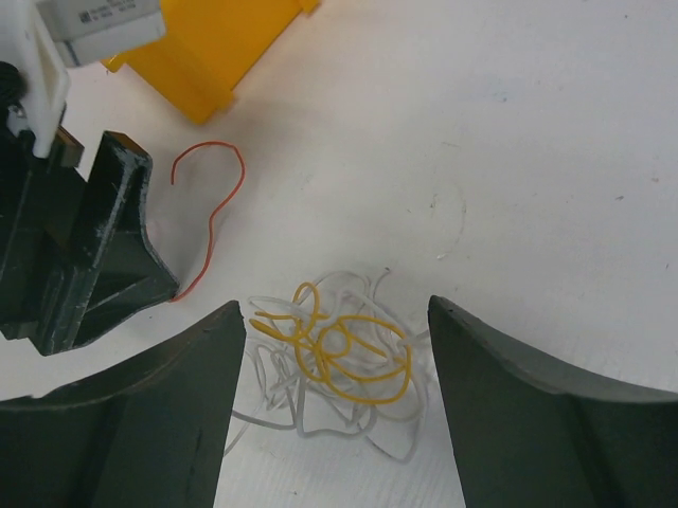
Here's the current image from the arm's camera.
[INFO] viewer distance to point (345, 134): 25.0cm
[INFO] viewer distance to point (480, 453): 9.8cm
[INFO] viewer distance to point (475, 419): 10.2cm
[INFO] viewer distance to point (598, 264): 18.7cm
[INFO] viewer distance to point (122, 410): 6.6cm
[INFO] viewer distance to point (199, 198): 27.5cm
[INFO] range to point (555, 150): 20.7cm
